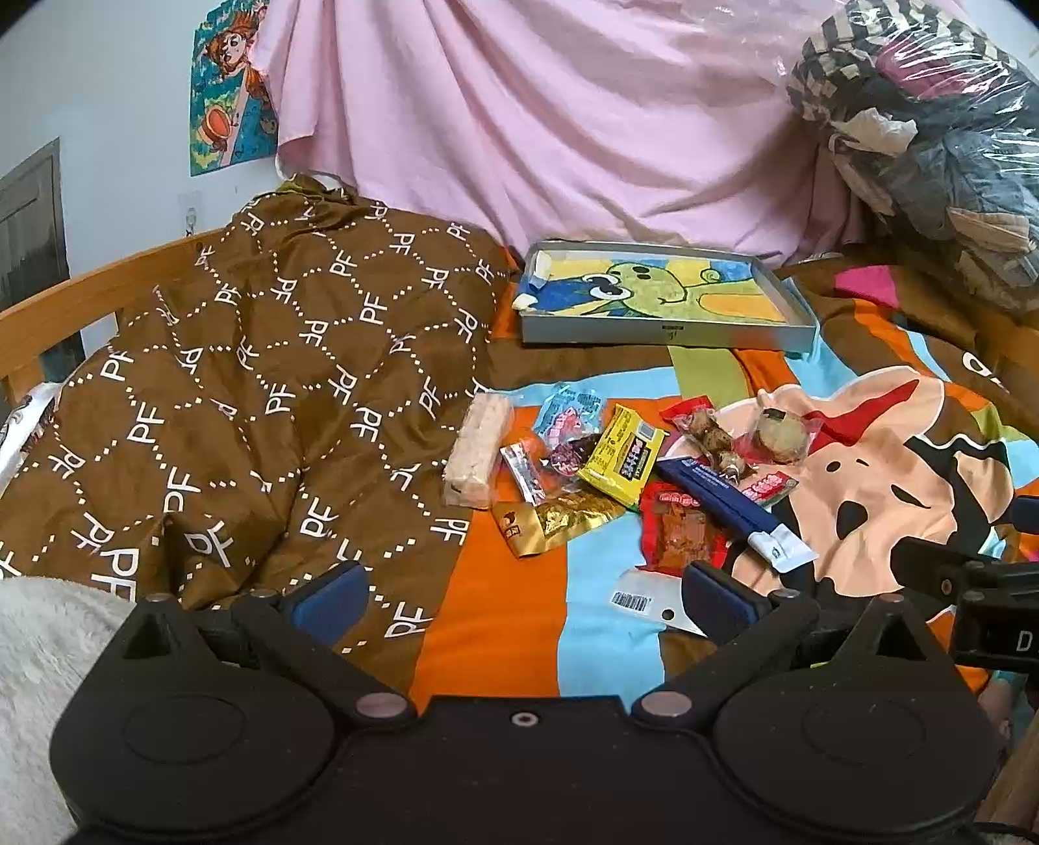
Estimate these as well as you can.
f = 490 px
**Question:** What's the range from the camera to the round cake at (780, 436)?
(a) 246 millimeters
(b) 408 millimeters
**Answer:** (b) 408 millimeters

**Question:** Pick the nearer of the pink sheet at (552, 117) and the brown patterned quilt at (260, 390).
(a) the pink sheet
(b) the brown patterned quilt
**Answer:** (b) the brown patterned quilt

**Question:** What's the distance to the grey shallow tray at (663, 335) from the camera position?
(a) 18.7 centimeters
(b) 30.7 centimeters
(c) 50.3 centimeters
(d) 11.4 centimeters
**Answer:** (c) 50.3 centimeters

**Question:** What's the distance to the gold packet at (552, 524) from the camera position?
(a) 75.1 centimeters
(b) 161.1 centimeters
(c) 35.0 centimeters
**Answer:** (c) 35.0 centimeters

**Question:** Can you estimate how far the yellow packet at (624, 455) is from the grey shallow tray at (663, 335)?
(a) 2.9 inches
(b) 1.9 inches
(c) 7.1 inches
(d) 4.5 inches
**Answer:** (c) 7.1 inches

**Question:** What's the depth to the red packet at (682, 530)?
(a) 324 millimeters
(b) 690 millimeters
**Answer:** (a) 324 millimeters

